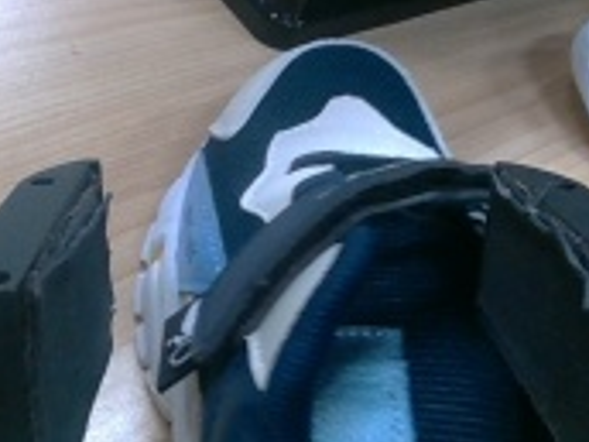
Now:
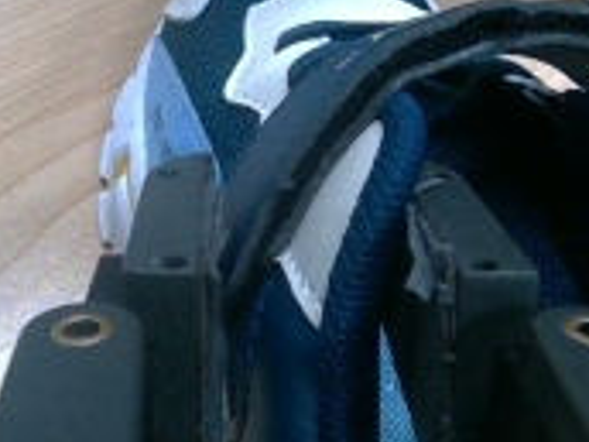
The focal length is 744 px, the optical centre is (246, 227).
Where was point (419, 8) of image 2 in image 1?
[425, 145]
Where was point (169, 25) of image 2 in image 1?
[211, 141]
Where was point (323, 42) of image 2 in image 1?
[326, 170]
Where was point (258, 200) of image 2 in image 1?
[241, 291]
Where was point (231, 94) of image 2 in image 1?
[246, 203]
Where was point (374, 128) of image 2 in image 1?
[335, 248]
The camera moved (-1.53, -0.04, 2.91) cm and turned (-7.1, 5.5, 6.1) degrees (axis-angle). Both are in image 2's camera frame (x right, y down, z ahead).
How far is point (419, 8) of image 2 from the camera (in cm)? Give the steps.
In image 1: (425, 145)
Lens distortion: small
Without the rotation = (425, 145) rotated by (7.1, -5.5, -6.1) degrees = (340, 37)
Parallax in x = 340 - 419 = -79 px
Pixels from centre = 340 - 246 = 94 px
Depth = (focal length * move right - pixels from centre * move ahead) / parallax = (744 * (-1.53) - 94 * 2.91) / (-79) = (-1138.32 - 273.54) / (-79) = -1411.86 / (-79) = 17.9 cm
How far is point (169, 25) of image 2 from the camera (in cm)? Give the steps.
In image 1: (211, 141)
Lens distortion: small
Without the rotation = (211, 141) rotated by (7.1, -5.5, -6.1) degrees = (123, 53)
Parallax in x = 123 - 169 = -46 px
Pixels from centre = 123 - 246 = -123 px
Depth = (focal length * move right - pixels from centre * move ahead) / parallax = (744 * (-1.53) - (-123) * 2.91) / (-46) = (-1138.32 - (-357.93)) / (-46) = -780.39 / (-46) = 17.0 cm
